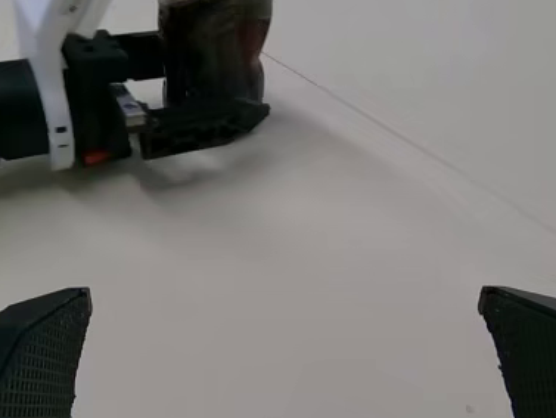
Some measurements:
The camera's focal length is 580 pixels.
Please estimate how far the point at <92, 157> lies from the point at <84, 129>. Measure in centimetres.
1.9 centimetres
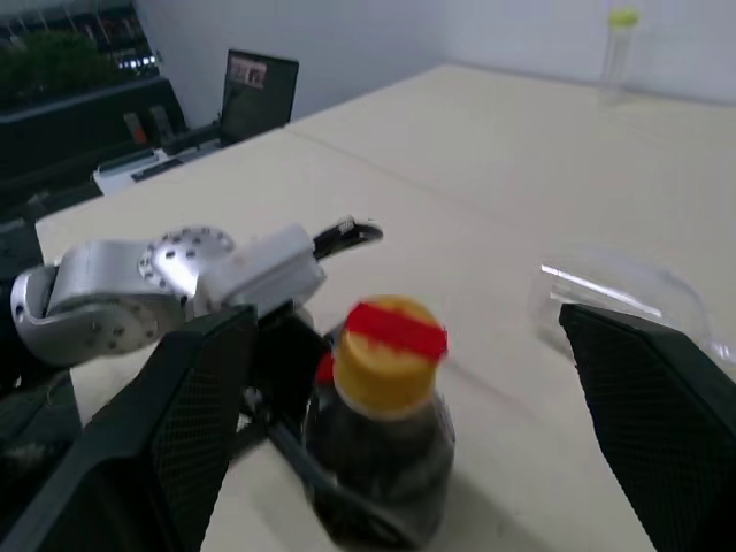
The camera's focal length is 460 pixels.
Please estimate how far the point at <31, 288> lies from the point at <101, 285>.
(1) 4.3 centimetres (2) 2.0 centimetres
1
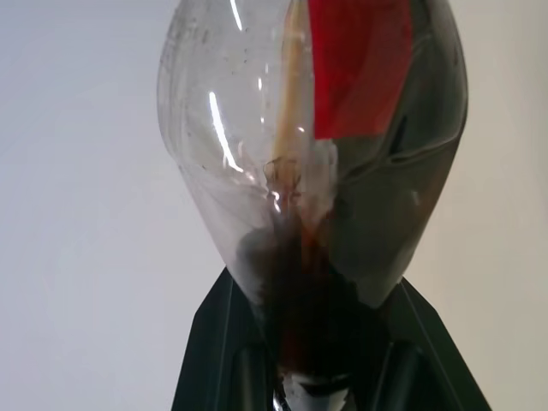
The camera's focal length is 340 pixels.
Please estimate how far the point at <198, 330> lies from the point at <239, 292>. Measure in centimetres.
1.1 centimetres
